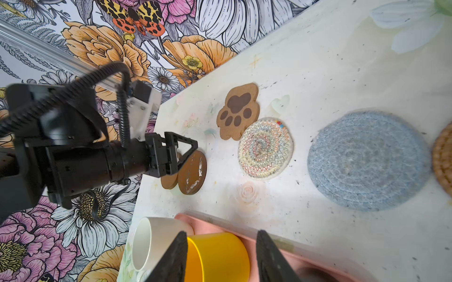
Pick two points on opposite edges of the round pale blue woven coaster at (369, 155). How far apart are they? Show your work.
Actual size ≈ 10.5 cm
Edges: (369, 111), (369, 210)
Size in pixels = 210 - 111 = 99 px
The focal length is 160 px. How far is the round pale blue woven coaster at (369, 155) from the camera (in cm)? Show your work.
Distance = focal length * actual size / size in pixels = 160 * 10.5 / 99 = 17.0 cm
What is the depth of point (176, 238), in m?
0.084
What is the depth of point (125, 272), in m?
0.544
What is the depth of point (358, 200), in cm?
17.4
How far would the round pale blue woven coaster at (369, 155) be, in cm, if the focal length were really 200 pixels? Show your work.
Distance = focal length * actual size / size in pixels = 200 * 10.5 / 99 = 21.2 cm
